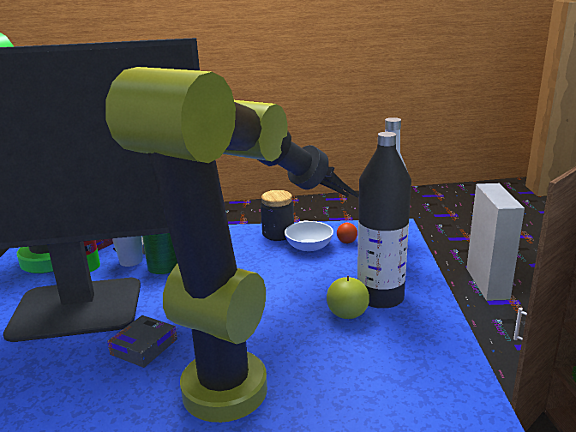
1. What's the camera's distance to the bowl at (309, 235)? Give it in cm.
124.6 cm
2. What's the depth of the ball at (346, 232) in this frame? Give it in cm.
119.4 cm
3. Seen from the camera, which is farther off, the bottle at (384, 225) or the jar at (276, 213)?
the jar
4. What depth does the camera see the surface at (393, 192) at? Give it in cm.
89.2 cm
5. How far away from the viewer does the surface at (9, 177) sit? Give it in cm.
89.6 cm
6. Tell me which of the surface at (297, 177) and the surface at (124, 386) is more distant from the lens.
the surface at (297, 177)
7. how far is the bottle at (384, 225) from the jar at (276, 213) in real life
Give it in cm.
35.2 cm
